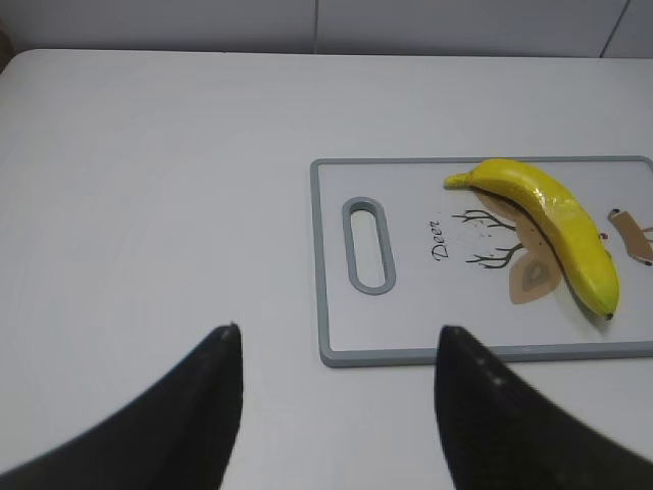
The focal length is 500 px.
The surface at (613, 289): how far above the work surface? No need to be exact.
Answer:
It's 3 centimeters up.
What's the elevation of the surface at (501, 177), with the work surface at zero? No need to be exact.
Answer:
It's 3 centimeters up.
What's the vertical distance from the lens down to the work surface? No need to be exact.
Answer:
It's 35 centimeters up.
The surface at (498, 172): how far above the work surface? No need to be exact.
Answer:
It's 3 centimeters up.
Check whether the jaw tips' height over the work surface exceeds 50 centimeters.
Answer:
No.
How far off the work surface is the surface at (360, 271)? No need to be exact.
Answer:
It's 0 centimeters up.
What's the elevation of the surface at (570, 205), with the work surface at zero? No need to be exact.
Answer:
It's 3 centimeters up.
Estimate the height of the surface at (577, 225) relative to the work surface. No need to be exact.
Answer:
Its height is 3 centimeters.
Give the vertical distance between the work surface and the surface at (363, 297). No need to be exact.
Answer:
It's 0 centimeters up.
